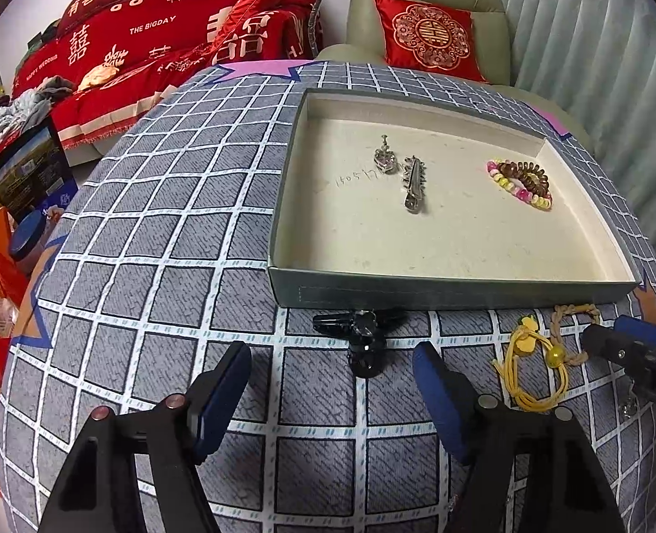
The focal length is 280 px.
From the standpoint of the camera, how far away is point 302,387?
0.387 ft

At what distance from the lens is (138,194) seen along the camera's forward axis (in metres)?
0.19

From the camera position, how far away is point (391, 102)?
0.24m

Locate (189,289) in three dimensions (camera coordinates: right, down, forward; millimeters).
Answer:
(-78, 13, 143)

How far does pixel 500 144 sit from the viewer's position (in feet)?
0.84

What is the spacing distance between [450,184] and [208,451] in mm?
225

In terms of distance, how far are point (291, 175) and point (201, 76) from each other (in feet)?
1.25

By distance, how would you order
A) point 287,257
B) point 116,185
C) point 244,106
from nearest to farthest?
point 287,257 < point 116,185 < point 244,106

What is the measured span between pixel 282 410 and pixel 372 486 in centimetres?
5.4

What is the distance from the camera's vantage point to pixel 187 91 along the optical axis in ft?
1.04

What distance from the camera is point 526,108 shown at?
409mm

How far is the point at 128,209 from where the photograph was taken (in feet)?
0.58

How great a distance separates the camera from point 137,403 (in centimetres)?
10.4

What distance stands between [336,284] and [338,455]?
7.5 centimetres

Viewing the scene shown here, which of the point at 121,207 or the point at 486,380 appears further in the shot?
the point at 121,207

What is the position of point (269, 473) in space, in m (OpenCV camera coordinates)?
(-0.026, 0.088, 0.094)

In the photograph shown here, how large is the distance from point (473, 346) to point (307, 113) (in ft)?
0.77

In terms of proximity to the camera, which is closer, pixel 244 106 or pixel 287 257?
pixel 287 257

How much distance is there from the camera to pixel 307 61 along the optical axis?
41.0cm

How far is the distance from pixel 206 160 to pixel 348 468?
0.24m

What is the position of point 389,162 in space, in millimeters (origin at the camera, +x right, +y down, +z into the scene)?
(48, -81, 204)

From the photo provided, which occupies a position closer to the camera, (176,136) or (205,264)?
(205,264)

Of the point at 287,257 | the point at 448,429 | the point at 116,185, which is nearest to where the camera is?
the point at 448,429
